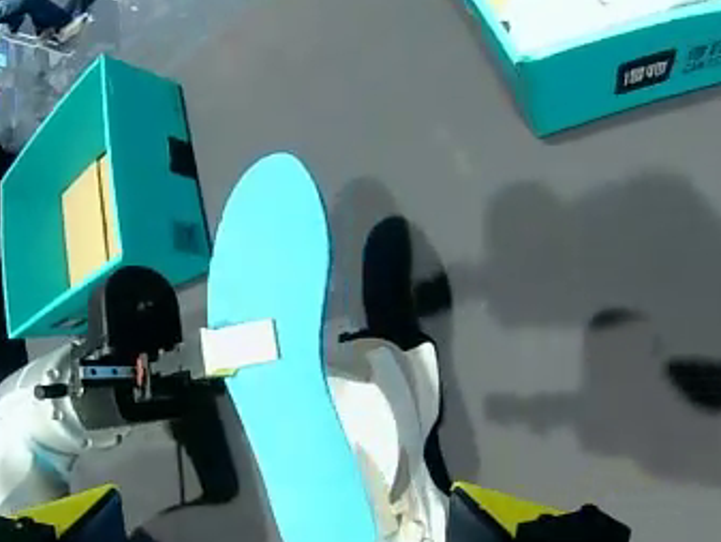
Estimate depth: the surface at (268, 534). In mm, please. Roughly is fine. It's 482 millimeters away.
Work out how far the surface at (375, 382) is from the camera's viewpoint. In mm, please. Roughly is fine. It's about 337 millimeters away.
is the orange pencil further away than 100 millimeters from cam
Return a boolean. I can't find the orange pencil in this picture.
